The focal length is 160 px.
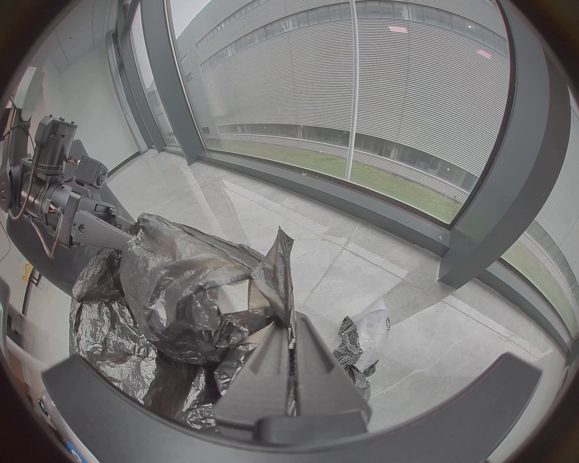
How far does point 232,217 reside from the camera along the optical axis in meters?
0.509

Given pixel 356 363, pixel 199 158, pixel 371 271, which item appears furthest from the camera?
pixel 199 158

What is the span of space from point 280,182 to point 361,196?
301mm

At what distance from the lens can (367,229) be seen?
0.405m

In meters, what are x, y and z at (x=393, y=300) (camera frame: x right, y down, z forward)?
(0.218, 0.145, 0.278)

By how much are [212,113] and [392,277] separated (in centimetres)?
105.4

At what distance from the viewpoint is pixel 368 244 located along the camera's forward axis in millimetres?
376

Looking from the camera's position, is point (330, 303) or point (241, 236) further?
point (241, 236)

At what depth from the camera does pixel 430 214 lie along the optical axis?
34.1 cm

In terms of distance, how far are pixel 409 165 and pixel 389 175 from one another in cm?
6.4

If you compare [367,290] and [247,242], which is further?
[247,242]

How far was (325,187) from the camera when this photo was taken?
48.2 centimetres

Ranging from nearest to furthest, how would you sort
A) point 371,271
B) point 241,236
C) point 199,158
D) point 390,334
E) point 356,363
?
point 356,363 → point 390,334 → point 371,271 → point 241,236 → point 199,158

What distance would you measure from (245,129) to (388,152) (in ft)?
1.933

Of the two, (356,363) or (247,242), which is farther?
(247,242)

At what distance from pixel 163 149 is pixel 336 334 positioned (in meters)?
2.645

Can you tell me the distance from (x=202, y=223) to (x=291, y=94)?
0.523m

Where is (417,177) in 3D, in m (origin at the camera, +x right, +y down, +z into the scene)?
(0.331, -0.141, 0.323)

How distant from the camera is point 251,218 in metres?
0.494

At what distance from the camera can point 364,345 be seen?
191mm

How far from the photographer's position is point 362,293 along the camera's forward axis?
302 millimetres

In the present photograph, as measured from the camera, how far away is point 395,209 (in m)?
0.380

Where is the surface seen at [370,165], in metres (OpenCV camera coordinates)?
(0.229, -0.189, 0.395)
